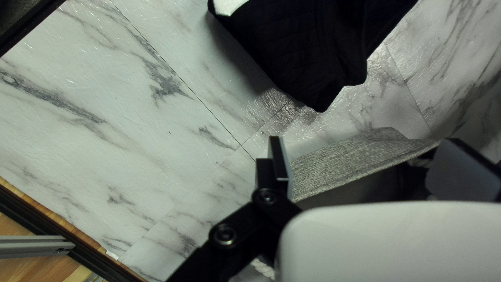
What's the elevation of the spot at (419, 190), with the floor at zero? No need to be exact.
2 inches
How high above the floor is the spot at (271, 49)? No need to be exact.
3 inches
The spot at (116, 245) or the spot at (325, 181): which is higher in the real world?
the spot at (325, 181)
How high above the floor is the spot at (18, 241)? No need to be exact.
2 inches
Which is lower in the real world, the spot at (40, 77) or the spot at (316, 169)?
the spot at (40, 77)
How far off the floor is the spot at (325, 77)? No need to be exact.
4 inches
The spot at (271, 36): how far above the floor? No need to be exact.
4 inches
